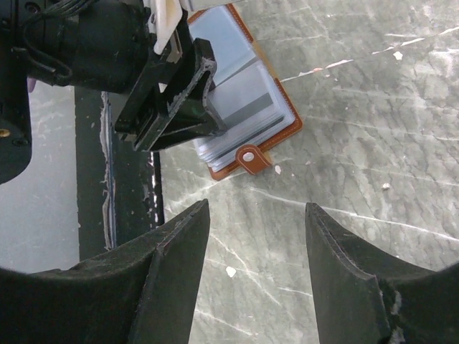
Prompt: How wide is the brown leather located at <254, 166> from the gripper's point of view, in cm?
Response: 2.3 centimeters

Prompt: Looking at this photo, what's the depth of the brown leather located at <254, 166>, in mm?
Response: 274 millimeters

